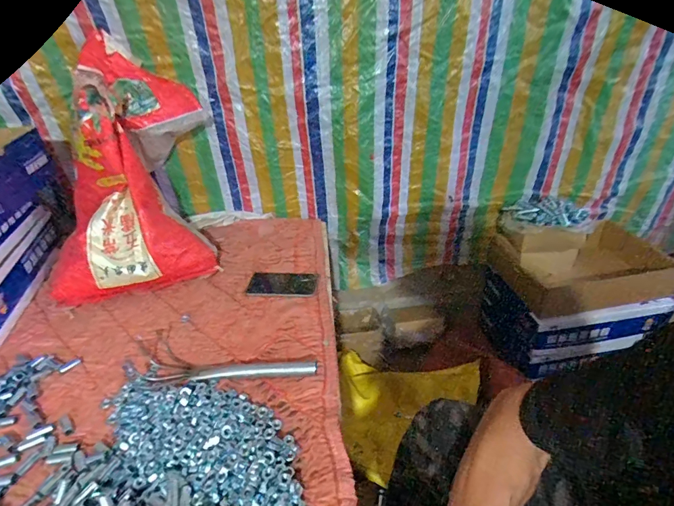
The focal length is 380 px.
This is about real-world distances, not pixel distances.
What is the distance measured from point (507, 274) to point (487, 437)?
834mm

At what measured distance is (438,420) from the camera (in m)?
0.476

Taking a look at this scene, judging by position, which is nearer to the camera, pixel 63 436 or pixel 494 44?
pixel 63 436

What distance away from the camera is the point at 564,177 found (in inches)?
47.08

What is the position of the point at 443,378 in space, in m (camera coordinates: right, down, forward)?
(0.310, 0.367, 1.108)

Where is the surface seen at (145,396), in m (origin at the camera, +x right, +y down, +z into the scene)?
(-0.304, 0.228, 0.602)

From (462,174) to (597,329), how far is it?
553 mm

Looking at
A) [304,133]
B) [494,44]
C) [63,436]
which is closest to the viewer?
[63,436]

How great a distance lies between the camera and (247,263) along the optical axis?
0.892m

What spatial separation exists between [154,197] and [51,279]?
289mm

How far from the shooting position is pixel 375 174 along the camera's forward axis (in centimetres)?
96.6

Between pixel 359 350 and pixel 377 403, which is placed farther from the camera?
pixel 359 350

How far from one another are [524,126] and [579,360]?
0.663m

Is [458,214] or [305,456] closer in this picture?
[305,456]

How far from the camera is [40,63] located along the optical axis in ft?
2.503

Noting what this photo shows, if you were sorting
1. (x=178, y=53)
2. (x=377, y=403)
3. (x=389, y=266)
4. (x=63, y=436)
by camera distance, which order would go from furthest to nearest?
(x=389, y=266) → (x=377, y=403) → (x=178, y=53) → (x=63, y=436)

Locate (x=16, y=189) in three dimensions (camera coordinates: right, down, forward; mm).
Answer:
(-589, -118, 696)

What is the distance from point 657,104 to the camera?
1.014m

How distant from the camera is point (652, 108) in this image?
101.4cm

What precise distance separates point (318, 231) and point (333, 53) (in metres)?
0.424

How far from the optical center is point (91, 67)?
0.740 metres

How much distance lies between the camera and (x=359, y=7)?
711 mm

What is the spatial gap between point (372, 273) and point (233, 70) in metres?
0.677
